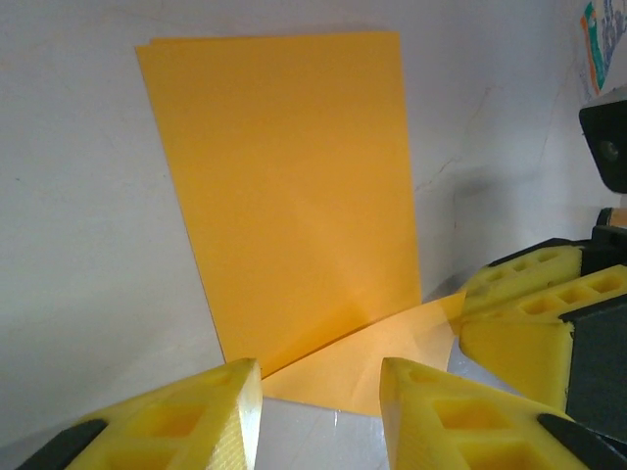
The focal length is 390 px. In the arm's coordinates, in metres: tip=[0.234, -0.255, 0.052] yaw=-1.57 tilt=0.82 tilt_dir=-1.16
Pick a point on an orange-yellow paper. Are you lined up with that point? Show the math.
Orange-yellow paper: at (284, 129)
Where the gripper would land if it went straight down: (234, 333)
Gap right in the image: about 0.020 m
Gap up in the image: about 0.063 m
Image right, in the arm's axes = (cos(yaw), sin(yaw)) = (cos(-1.57), sin(-1.57)) = (0.001, -1.000)
Image up, in the arm's axes = (-sin(yaw), cos(yaw)) = (1.000, 0.001)
Move = gap right * image right + gap up * image up = 0.020 * (0.001, -1.000) + 0.063 * (1.000, 0.001) = (0.063, -0.020) m
New position = tip + move = (0.234, -0.255) + (0.063, -0.020) = (0.297, -0.275) m
Distance to move = sqrt(0.063^2 + (-0.020)^2) = 0.066 m
Lined up (within 0.02 m)? 0.066 >= 0.02, so no
